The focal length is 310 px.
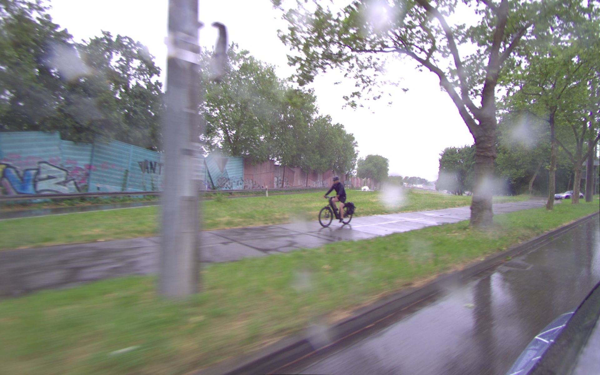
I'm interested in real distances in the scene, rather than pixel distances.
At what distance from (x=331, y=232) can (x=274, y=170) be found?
40.0m

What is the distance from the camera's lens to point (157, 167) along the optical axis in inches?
1103

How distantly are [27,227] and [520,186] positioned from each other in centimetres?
7957

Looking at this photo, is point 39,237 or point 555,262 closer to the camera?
point 39,237

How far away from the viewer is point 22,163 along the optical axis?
1859 cm

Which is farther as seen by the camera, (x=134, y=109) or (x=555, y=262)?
(x=134, y=109)

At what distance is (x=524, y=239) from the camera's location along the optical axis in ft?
26.9

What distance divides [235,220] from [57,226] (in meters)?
5.85

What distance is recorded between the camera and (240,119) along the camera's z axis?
36994 mm

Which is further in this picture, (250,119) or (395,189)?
(395,189)

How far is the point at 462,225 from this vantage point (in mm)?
11053

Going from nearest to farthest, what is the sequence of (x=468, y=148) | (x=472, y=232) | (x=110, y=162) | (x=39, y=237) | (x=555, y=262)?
(x=39, y=237), (x=472, y=232), (x=555, y=262), (x=110, y=162), (x=468, y=148)

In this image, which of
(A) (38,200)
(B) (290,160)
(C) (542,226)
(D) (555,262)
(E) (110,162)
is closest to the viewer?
(C) (542,226)

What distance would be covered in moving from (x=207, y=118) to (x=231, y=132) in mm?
8200

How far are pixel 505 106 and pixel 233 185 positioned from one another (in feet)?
96.4

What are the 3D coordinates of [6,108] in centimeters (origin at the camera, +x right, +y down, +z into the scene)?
(-1647, -414, 1764)

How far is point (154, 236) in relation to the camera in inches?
326

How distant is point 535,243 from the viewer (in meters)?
8.13

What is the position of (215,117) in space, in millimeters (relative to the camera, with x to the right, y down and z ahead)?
(-9265, -7293, 35564)

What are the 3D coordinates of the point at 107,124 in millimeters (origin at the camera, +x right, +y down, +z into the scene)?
(-15635, -4710, 25678)

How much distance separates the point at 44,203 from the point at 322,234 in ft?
63.4

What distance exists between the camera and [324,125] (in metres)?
65.2

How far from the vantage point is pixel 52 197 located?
1891cm
